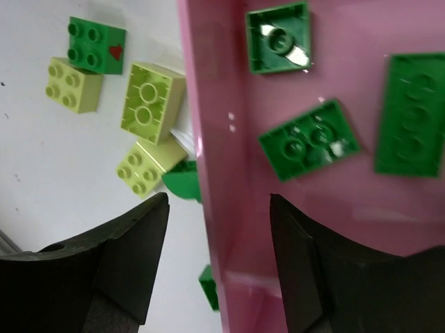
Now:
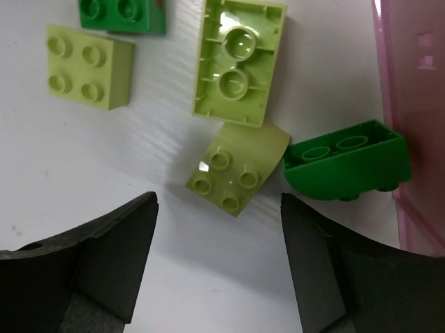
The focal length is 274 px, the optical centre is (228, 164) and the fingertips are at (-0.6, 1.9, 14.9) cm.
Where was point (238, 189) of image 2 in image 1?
[143, 180]
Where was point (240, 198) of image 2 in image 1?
[144, 186]
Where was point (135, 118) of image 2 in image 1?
[98, 121]
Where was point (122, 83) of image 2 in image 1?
[91, 98]
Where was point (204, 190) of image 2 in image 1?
[123, 176]
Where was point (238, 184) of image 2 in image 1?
[143, 177]
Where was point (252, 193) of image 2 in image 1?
[151, 185]
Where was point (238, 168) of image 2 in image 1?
[144, 167]
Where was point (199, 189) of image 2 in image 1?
[120, 175]
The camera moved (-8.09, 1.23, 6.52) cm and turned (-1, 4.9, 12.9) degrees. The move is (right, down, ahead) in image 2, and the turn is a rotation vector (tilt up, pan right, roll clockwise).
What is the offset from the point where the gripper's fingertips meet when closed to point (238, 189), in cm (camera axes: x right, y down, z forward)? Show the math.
Same point in image 1: (143, 180)
Lens distortion: small
With the camera's turn undone = (143, 180) rotated by (1, -4.9, -12.9) degrees = (122, 197)
Shift in x = 122 - 238 = -116 px
Pixels from centre = 122 - 228 = -106 px
Depth = (focal length · move right - pixels from centre · move ahead) / shift = (274 · (-8.09) - (-106) · 6.52) / (-116) = (-2216.66 - (-691.12)) / (-116) = -1525.54 / (-116) = 13.2 cm
Right of the camera = (x - centre x) · depth / focal length = (238 - 228) · 13.2 / 274 = 0.5 cm
Down from the camera = (y - centre y) · depth / focal length = (189 - 164) · 13.2 / 274 = 1.2 cm
Offset = (right, down, depth) - fingertips = (0.5, 1.2, 13.2) - (-0.6, 1.9, 14.9) = (1.1, -0.7, -1.7) cm
Between the fingers? maybe
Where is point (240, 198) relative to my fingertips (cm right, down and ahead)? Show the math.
Same point in image 1: (144, 186)
Lens distortion: small
With the camera's turn undone = (144, 186) rotated by (1, -4.9, -12.9) degrees = (125, 203)
Shift in x = 125 - 240 = -115 px
Pixels from centre = 125 - 228 = -103 px
Depth = (focal length · move right - pixels from centre · move ahead) / shift = (274 · (-8.09) - (-103) · 6.52) / (-115) = (-2216.66 - (-671.56)) / (-115) = -1545.1 / (-115) = 13.4 cm
Right of the camera = (x - centre x) · depth / focal length = (240 - 228) · 13.4 / 274 = 0.6 cm
Down from the camera = (y - centre y) · depth / focal length = (198 - 164) · 13.4 / 274 = 1.7 cm
Offset = (right, down, depth) - fingertips = (0.6, 1.7, 13.4) - (-0.6, 1.9, 14.9) = (1.2, -0.2, -1.5) cm
Between the fingers? maybe
